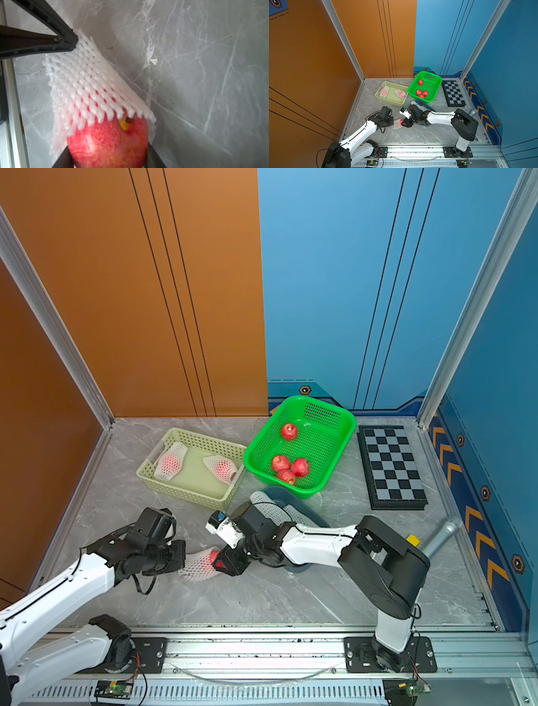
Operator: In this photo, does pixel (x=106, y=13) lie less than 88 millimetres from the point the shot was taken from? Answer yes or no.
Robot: No.
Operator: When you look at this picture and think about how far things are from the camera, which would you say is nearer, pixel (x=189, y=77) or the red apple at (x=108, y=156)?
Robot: The closer one is the red apple at (x=108, y=156).
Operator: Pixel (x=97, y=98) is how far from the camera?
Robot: It's 95 millimetres away.
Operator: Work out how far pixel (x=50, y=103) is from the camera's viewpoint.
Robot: 172 millimetres from the camera.
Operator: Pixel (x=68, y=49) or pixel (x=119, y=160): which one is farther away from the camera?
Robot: Pixel (x=68, y=49) is further away.
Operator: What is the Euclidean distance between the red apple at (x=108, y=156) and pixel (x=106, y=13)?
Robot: It's about 160 millimetres.
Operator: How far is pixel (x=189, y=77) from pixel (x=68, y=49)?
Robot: I'd say 117 millimetres.
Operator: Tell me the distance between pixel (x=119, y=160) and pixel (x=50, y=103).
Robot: It's about 139 millimetres.
